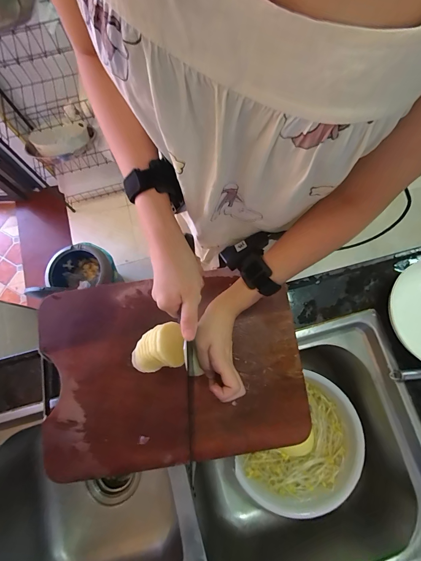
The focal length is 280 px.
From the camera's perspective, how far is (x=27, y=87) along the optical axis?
1.023 m

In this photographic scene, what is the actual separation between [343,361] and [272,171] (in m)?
0.450

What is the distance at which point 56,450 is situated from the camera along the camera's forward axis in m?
0.413

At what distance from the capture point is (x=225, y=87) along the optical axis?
0.601ft

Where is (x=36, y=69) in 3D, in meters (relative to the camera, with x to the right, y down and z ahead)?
(-0.600, -0.730, 0.979)

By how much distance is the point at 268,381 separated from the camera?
0.432 m

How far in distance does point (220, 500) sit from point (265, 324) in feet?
1.299

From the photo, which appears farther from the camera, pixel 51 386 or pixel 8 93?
pixel 8 93

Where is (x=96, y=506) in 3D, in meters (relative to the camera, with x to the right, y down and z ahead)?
(-0.229, 0.456, 0.571)

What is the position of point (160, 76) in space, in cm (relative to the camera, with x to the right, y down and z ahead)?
(-3.2, -13.2, 18.4)

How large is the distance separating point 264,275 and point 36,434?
1.779 feet

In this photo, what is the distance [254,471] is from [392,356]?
33.1cm

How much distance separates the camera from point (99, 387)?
0.427m

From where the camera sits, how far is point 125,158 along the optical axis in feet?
1.074

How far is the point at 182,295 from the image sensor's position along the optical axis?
323 millimetres

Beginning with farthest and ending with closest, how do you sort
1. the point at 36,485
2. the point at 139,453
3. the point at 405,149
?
the point at 36,485
the point at 139,453
the point at 405,149

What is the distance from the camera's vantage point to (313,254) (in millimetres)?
335

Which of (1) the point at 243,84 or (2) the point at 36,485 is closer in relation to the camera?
(1) the point at 243,84

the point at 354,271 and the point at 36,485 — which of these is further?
the point at 36,485

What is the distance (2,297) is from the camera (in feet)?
4.421

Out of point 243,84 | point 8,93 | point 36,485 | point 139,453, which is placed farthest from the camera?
point 8,93

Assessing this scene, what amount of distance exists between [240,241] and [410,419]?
1.251 ft

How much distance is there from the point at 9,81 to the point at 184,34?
4.015ft
